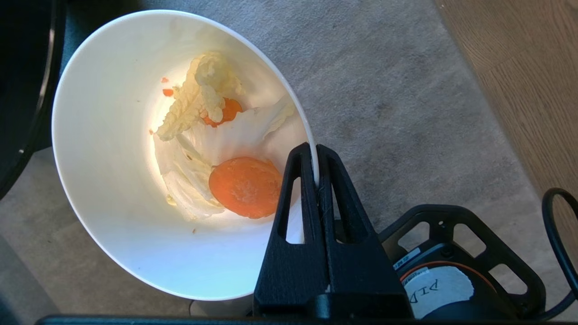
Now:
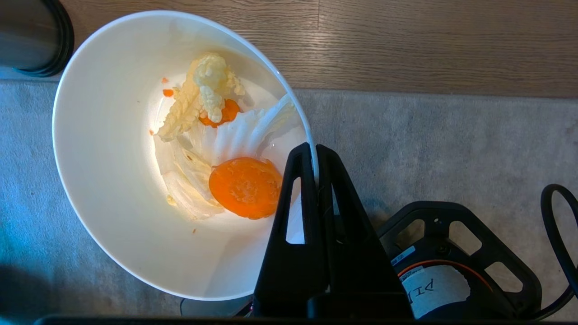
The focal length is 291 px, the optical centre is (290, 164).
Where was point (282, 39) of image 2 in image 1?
[358, 16]
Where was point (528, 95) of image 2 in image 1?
out of view
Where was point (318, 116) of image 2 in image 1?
[377, 103]
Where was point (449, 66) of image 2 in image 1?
[523, 76]
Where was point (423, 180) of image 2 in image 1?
[469, 187]
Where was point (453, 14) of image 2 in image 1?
[541, 22]
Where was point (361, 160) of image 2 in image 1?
[410, 156]
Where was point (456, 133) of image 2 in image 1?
[514, 145]
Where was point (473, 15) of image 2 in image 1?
[562, 26]
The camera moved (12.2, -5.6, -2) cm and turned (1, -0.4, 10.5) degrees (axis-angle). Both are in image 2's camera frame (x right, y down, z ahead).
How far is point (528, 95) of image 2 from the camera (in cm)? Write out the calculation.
Same point in image 1: out of view, so can't triangulate
Estimated depth ≈ 68.2 cm
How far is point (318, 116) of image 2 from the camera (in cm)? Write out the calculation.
Same point in image 1: (377, 103)
Lens distortion: small
With the camera's turn undone = (377, 103) rotated by (-1, 0.4, -10.5) degrees = (367, 93)
Parallax in x = 367 − 318 = 49 px
Pixels from centre = 367 − 290 = 77 px
Depth = (focal length × move right − pixels from centre × move ahead) / parallax = (291 × 12.2 − 77 × (-2)) / 49 = (3550.2 − (-154)) / 49 = 3704.2 / 49 = 75.6 cm
